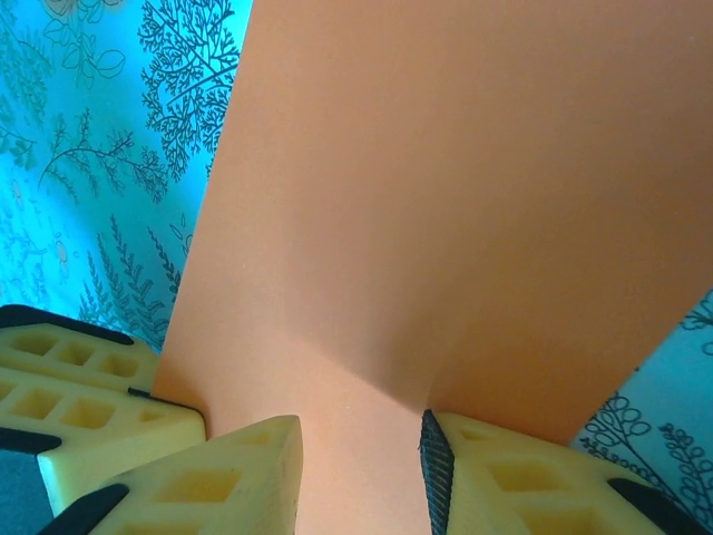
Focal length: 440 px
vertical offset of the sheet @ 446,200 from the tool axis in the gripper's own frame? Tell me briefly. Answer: The gripper should go 0.05 m up.
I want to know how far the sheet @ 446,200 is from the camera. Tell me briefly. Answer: 0.08 m from the camera.
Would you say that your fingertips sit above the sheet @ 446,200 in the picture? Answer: No.
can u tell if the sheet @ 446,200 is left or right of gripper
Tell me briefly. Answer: Confirmed: right.
